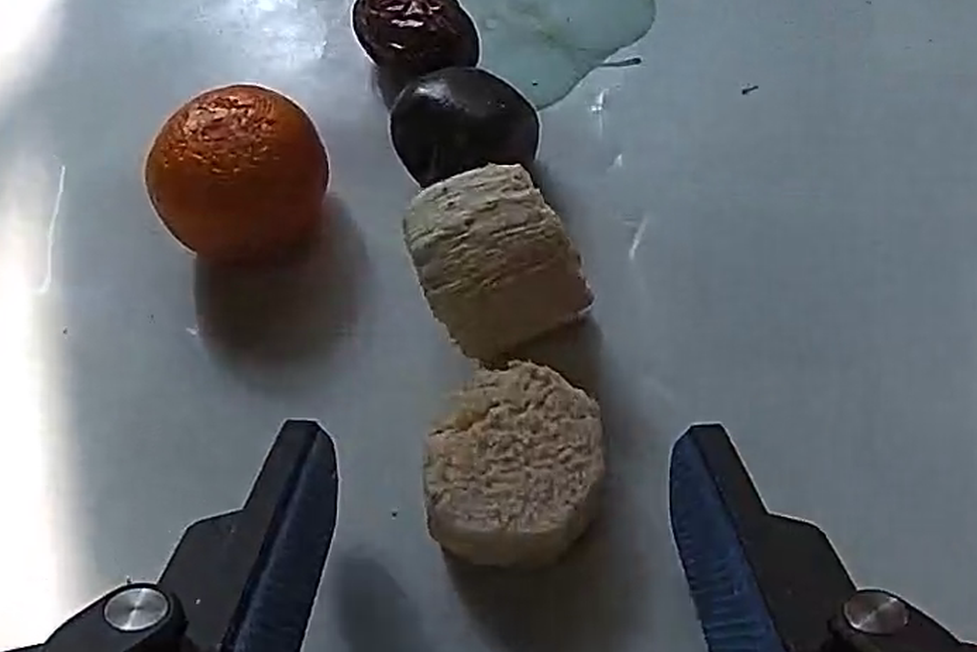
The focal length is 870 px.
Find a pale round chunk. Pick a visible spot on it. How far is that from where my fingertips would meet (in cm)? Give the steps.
Where the fingertips would meet: at (504, 457), depth ≈ 12.9 cm
Pale round chunk: at (513, 450), depth ≈ 11.5 cm
Ahead = object depth - fingertip depth = 11.5 - 12.9 = -1.4 cm
Right of the fingertips ≈ 0.1 cm
Down from the fingertips ≈ -0.5 cm
Total distance = √(ahead² + right² + down²) = √((-1.4)² + 0.1² + (-0.5)²) = 1.5 cm
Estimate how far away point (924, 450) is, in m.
0.12
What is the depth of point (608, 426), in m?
0.13
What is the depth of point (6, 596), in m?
0.12
